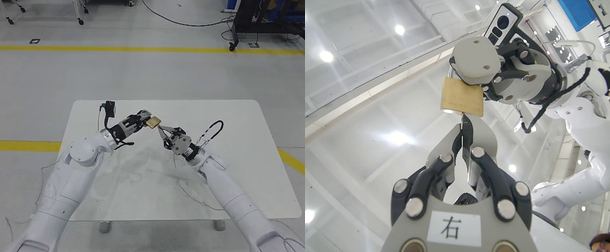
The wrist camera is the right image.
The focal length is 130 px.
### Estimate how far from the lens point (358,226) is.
Around 3.19 meters.

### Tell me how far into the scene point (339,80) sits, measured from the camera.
3.58 meters or so.

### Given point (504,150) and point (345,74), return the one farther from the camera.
It's point (504,150).

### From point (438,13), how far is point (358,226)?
approx 8.00 meters

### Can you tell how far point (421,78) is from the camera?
About 4.71 meters from the camera.

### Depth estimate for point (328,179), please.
Roughly 3.16 meters from the viewpoint.

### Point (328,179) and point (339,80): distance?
About 3.03 meters.

